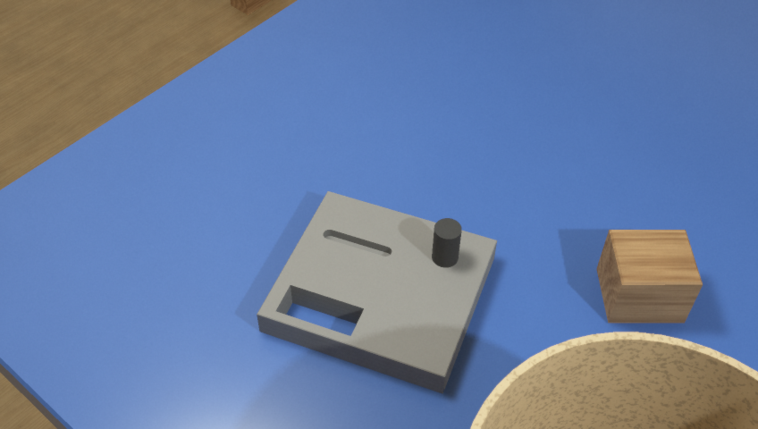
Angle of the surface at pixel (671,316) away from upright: 0 deg
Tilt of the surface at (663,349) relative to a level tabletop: 90 deg
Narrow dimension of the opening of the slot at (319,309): 2 centimeters
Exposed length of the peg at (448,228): 3 centimeters
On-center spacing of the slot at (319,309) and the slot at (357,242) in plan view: 6 centimeters
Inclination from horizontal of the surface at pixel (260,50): 0 deg
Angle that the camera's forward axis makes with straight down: 41 deg
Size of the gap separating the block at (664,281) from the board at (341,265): 7 centimeters
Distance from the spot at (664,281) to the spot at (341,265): 19 centimeters
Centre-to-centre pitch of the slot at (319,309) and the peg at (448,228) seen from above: 9 centimeters
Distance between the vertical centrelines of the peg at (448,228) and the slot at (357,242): 6 centimeters
